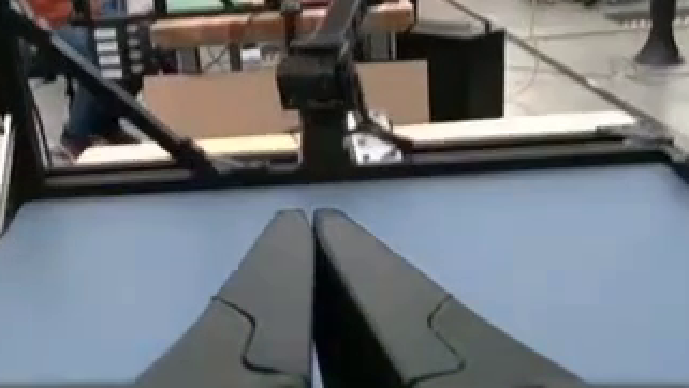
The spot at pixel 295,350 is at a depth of 0.066 meters.
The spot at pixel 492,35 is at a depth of 2.626 meters.
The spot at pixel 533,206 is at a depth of 0.712 meters.
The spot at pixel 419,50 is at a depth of 2.526 meters.
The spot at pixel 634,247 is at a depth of 0.635 meters.
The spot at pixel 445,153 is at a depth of 0.828 meters.
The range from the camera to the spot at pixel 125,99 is 0.759 meters.
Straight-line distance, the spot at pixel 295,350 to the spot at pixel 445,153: 0.774 meters.
